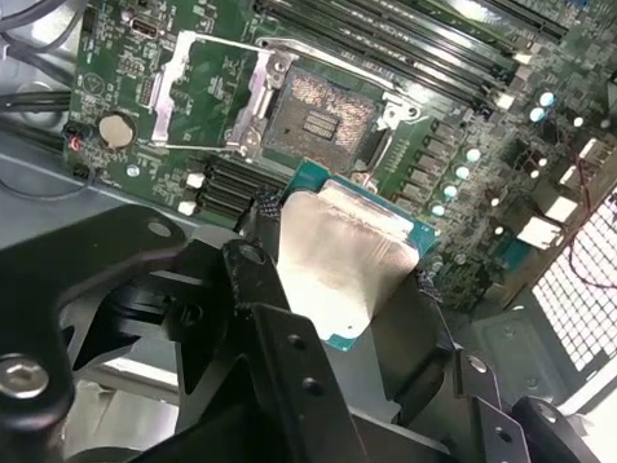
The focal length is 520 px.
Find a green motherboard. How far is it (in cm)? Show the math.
Position in the image: (450, 95)
Endpoints: (67, 144), (606, 144)
Apparent size = 606 - 67 = 539 px
Actual size ~ 31.3 cm
Depth = focal length * actual size / apparent size = 520 * 31.3 / 539 = 30.2 cm
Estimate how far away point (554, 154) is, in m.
0.313
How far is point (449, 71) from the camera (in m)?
0.288
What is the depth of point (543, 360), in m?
0.290
